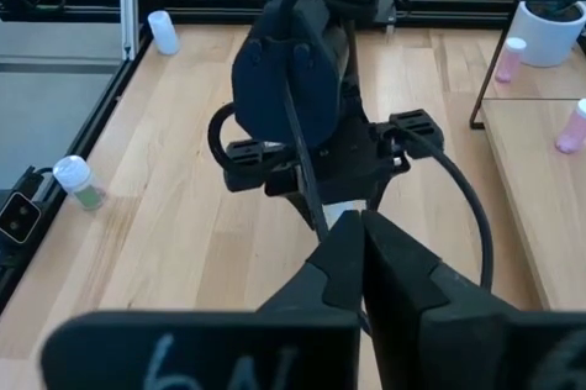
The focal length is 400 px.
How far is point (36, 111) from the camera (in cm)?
180.0
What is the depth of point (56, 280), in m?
0.410
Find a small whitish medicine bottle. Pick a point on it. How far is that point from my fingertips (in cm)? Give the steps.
Where the fingertips would meet: pixel (357, 231), depth ≈ 10.9 cm
Small whitish medicine bottle: pixel (72, 173), depth ≈ 42.8 cm
Forward = object depth - fingertip depth = 42.8 - 10.9 = 31.9 cm
Right of the fingertips ≈ -27.8 cm
Down from the fingertips ≈ -0.8 cm
Straight-line distance = √(forward² + right² + down²) = √(31.9² + (-27.8)² + (-0.8)²) = 42.3 cm
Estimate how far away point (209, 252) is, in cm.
42.7
